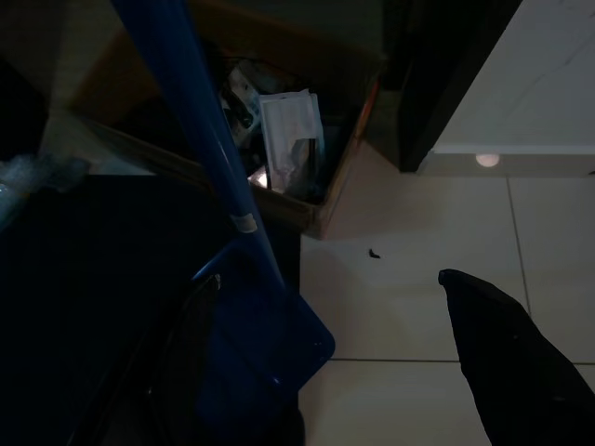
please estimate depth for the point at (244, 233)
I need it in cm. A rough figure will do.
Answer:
26
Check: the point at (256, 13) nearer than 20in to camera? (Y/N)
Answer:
N
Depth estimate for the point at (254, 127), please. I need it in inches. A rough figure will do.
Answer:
25
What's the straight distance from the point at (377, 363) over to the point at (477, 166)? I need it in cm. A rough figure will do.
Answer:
41
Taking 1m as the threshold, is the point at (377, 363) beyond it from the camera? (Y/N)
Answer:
N
